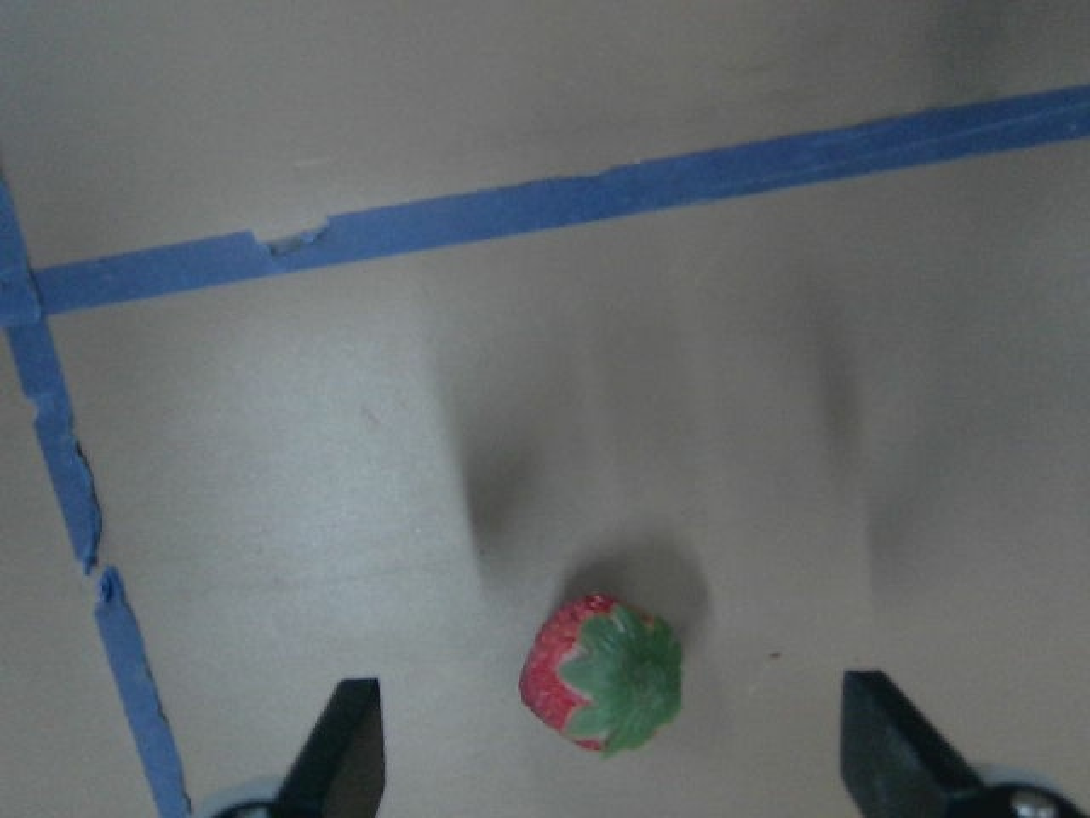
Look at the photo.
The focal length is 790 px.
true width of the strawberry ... 3.2 cm
